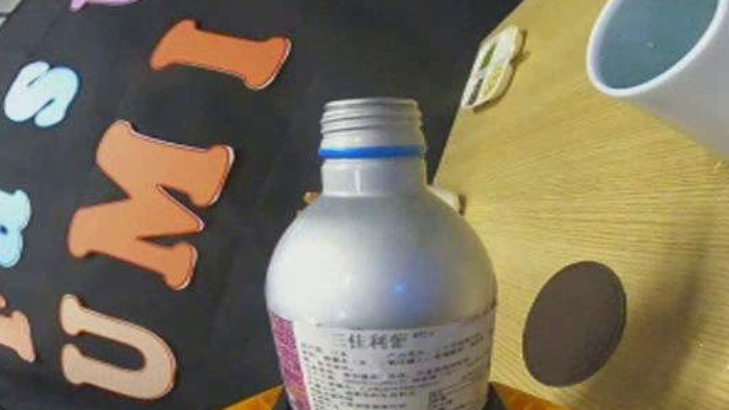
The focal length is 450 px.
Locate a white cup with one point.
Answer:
(724,71)

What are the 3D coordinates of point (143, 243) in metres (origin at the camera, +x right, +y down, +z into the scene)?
(-0.374, 0.069, 0.702)

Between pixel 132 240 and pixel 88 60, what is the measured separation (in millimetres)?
394

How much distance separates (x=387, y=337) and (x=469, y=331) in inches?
0.84

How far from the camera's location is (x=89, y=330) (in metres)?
0.682

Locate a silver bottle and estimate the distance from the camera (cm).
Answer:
[380, 272], 9.8 cm

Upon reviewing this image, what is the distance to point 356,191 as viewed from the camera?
0.109m

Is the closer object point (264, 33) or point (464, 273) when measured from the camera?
point (464, 273)

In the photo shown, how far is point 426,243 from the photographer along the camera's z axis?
0.337 ft

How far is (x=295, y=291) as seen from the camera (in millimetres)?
104

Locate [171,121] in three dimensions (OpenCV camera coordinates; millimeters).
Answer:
(-324, -165, 704)

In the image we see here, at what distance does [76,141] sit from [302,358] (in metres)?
0.787

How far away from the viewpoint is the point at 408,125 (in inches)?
4.35

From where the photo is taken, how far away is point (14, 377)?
0.662 metres

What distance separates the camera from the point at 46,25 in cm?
67.6

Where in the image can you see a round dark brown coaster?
(574,323)

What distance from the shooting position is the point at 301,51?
724 mm

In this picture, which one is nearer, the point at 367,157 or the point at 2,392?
the point at 367,157

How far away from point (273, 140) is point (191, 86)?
0.596ft

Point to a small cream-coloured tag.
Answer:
[492, 65]
